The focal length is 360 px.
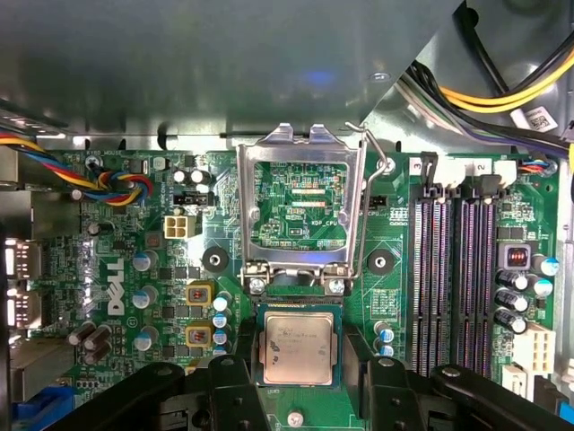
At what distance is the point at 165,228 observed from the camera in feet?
0.492

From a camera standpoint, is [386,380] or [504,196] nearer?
[386,380]

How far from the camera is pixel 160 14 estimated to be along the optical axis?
0.206 feet

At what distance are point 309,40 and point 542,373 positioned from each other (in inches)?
6.55

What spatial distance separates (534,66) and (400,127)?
2.71 inches

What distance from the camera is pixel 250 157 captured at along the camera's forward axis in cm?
13.6

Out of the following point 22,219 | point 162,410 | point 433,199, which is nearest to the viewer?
point 162,410

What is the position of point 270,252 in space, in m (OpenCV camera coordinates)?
(-0.007, 0.014, 0.158)

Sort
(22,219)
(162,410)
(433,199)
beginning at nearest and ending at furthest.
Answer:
(162,410) → (22,219) → (433,199)

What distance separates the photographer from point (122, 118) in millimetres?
138

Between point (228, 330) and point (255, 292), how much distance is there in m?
0.021

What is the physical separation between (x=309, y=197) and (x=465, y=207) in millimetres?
68

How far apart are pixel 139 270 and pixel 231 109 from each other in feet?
0.269

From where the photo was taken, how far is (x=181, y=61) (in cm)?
8.3

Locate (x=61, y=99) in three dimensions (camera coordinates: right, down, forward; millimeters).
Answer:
(-72, -40, 113)

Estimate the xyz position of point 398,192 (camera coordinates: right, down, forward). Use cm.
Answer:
(5.1, -1.3, 15.9)

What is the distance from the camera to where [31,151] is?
3.47 inches

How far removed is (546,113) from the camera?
0.542 ft

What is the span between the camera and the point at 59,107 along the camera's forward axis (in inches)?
4.84

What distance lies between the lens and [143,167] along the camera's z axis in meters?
0.160

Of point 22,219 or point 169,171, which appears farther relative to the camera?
point 169,171

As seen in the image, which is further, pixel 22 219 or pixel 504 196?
pixel 504 196

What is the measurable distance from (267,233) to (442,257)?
79 millimetres
